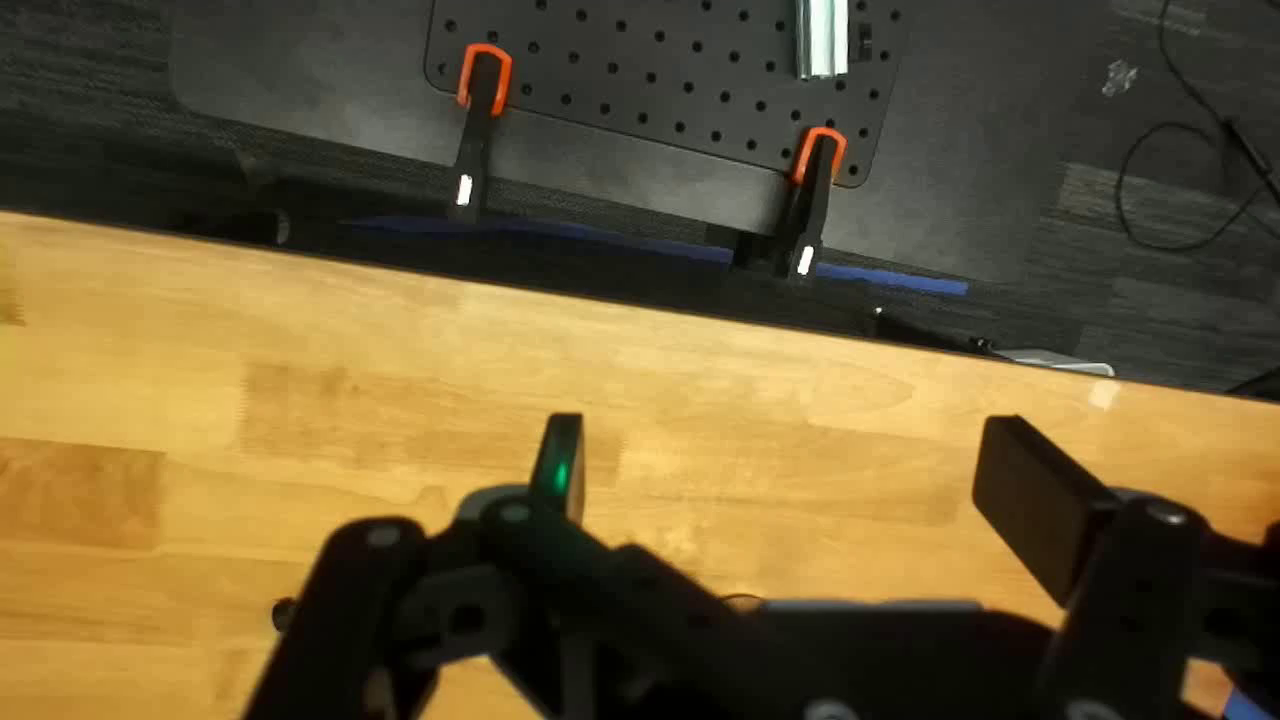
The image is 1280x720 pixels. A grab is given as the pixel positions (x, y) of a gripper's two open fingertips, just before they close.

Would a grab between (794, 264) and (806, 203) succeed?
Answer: No

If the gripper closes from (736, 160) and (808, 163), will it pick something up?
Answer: No

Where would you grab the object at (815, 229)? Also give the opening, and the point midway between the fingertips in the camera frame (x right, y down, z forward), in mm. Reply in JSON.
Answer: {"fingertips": [[785, 201], [831, 211]], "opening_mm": 43, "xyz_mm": [144, -135, 634]}

